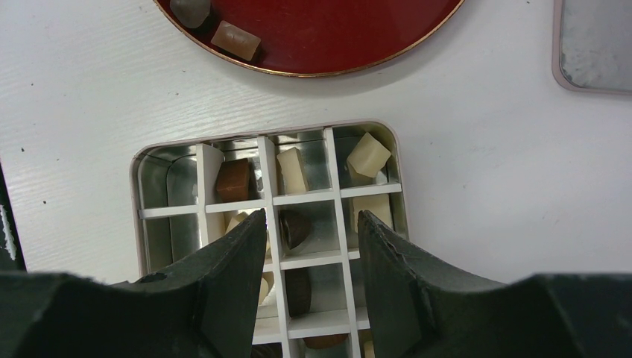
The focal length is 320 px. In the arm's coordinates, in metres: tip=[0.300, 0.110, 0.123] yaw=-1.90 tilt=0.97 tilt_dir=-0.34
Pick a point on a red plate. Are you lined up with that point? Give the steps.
Red plate: pixel (328, 37)
Where the gripper would land if lowered vertically: (311, 212)
Gap right in the picture ≈ 0.014 m
Gap up in the picture ≈ 0.147 m
Picture right, in the arm's axes = (cos(yaw), sin(yaw)) = (cos(-1.90), sin(-1.90)) = (-0.323, -0.946)
Picture up, in the arm's axes = (-sin(yaw), cos(yaw)) = (0.946, -0.323)
Move = gap right × picture right + gap up × picture up = 0.014 × (-0.323, -0.946) + 0.147 × (0.946, -0.323) = (0.135, -0.061) m
Target = tip + move = (0.300, 0.110) + (0.135, -0.061) = (0.435, 0.049) m
Distance to move = √(0.135² + (-0.061)²) = 0.148 m
Lined up (within 0.02 m)? 0.148 ≥ 0.02, so no
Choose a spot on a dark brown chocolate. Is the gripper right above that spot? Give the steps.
Dark brown chocolate: pixel (233, 175)
Where the gripper would land if lowered vertically: (311, 212)
Gap right in the picture ≈ -0.058 m
Gap up in the picture ≈ 0.028 m
Picture right, in the arm's axes = (cos(yaw), sin(yaw)) = (cos(-1.90), sin(-1.90)) = (-0.323, -0.946)
Picture up, in the arm's axes = (-sin(yaw), cos(yaw)) = (0.946, -0.323)
Move = gap right × picture right + gap up × picture up = -0.058 × (-0.323, -0.946) + 0.028 × (0.946, -0.323) = (0.045, 0.046) m
Target = tip + move = (0.300, 0.110) + (0.045, 0.046) = (0.345, 0.156) m
Distance to move = √(0.045² + 0.046²) = 0.064 m
Lined up (within 0.02 m)? 0.064 ≥ 0.02, so no
